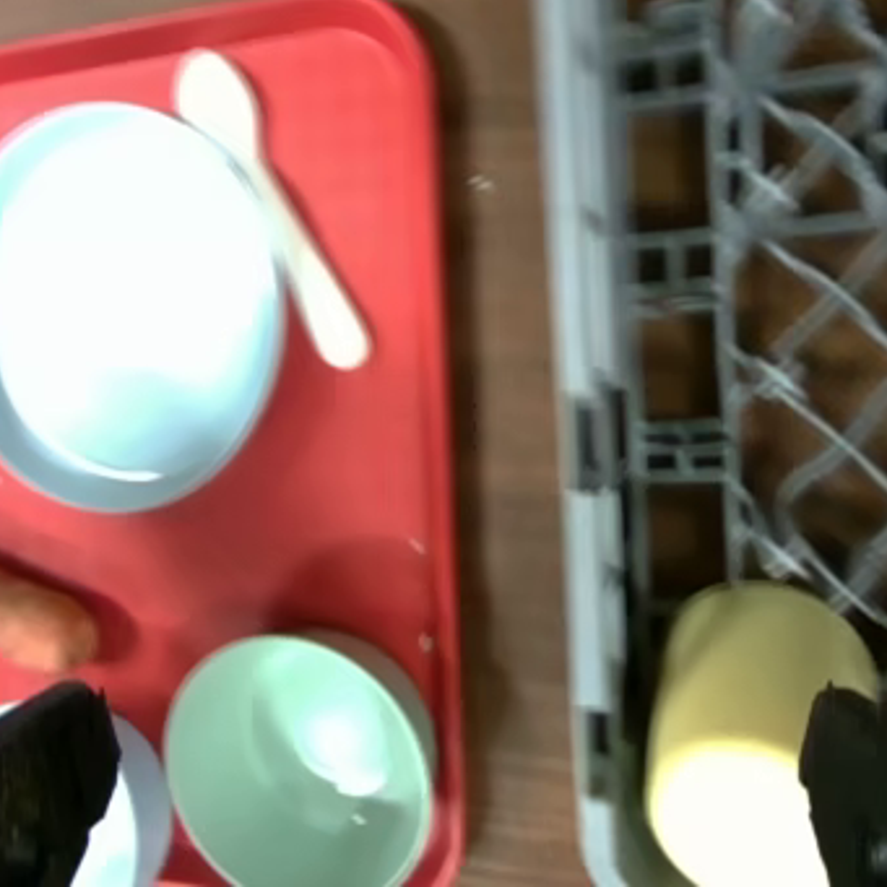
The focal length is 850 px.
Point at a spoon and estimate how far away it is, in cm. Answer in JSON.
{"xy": [214, 94], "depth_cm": 37.1}
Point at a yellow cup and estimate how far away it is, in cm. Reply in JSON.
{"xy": [763, 643], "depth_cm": 26.5}
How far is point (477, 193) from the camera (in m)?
0.352
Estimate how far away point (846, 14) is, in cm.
28.7
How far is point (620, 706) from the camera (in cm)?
26.6
